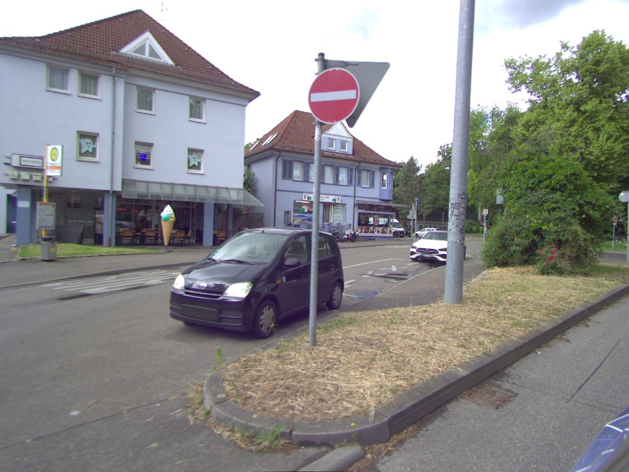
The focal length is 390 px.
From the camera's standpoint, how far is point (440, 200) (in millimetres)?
78181

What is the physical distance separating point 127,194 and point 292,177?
1604 centimetres

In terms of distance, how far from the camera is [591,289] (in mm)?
8949

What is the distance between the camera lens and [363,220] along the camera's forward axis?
43587 millimetres

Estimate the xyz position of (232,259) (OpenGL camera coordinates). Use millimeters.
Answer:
(-1231, -332, -5773)

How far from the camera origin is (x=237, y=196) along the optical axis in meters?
23.3

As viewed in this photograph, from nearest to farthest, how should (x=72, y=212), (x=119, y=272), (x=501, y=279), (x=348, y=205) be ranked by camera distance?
(x=501, y=279) → (x=119, y=272) → (x=72, y=212) → (x=348, y=205)

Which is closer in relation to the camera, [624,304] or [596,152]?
[624,304]

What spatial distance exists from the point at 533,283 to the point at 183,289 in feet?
27.2

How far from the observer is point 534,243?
1268cm

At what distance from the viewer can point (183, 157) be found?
71.0ft

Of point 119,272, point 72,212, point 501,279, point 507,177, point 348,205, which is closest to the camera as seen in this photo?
point 501,279

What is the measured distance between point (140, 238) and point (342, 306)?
20084mm

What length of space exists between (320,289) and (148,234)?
16833 millimetres

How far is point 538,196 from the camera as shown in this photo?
12265mm

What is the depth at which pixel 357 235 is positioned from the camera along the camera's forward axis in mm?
35073

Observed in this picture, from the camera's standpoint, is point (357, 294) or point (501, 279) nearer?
point (357, 294)

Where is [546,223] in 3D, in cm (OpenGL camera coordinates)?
(690, 37, -1180)

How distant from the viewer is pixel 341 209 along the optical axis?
3651cm

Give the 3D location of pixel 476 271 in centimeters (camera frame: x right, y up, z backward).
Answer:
(512, -110, -1254)

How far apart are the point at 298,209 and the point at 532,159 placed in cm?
2303

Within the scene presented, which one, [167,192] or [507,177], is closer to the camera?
[507,177]

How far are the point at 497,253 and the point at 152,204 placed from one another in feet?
60.4
